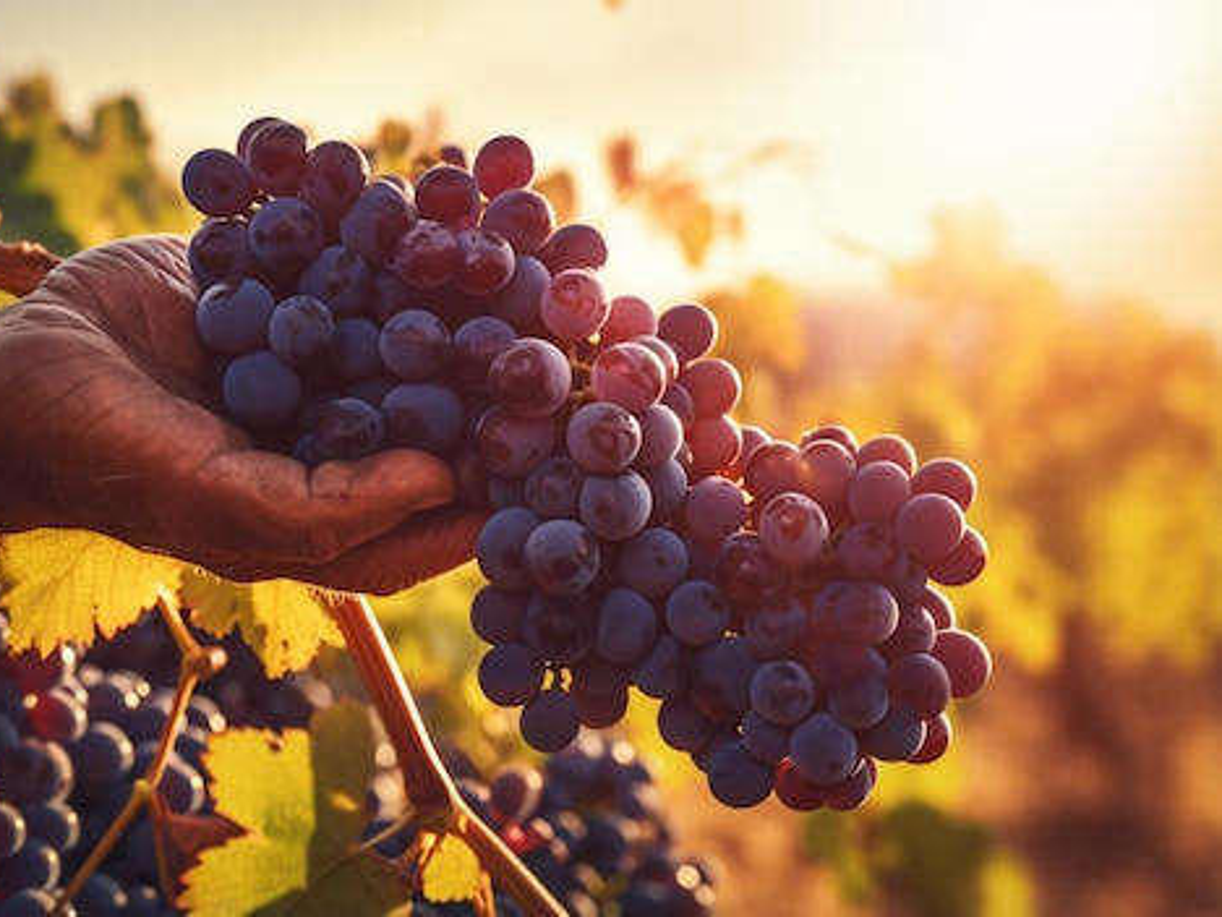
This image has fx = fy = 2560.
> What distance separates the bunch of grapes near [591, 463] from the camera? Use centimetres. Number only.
65.2
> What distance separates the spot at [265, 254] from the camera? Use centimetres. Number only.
69.1
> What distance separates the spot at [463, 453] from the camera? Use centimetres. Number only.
68.7
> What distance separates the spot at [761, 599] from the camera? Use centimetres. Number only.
65.6
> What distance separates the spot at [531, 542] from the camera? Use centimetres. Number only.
65.2
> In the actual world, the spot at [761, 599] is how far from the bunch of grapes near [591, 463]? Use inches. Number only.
2.2
